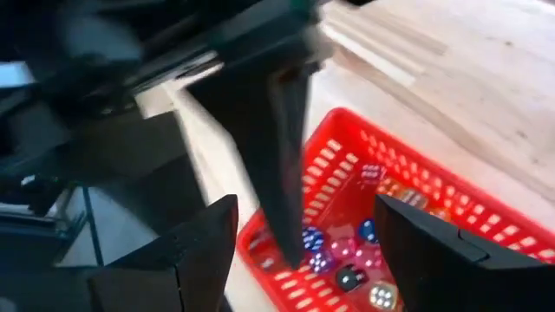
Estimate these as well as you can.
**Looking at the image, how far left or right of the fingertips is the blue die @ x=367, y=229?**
44 mm right.

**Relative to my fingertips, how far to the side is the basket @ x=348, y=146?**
33 mm right.

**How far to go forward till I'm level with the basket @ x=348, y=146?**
84 mm.

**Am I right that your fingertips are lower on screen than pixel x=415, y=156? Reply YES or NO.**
YES.

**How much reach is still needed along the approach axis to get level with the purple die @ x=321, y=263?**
61 mm.

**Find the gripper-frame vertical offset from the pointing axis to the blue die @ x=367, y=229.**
54 mm down.

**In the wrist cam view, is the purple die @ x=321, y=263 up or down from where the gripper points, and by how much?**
82 mm down.

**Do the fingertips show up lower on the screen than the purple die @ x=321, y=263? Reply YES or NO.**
NO.

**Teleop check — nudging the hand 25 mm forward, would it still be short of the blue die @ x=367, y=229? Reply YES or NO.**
YES.

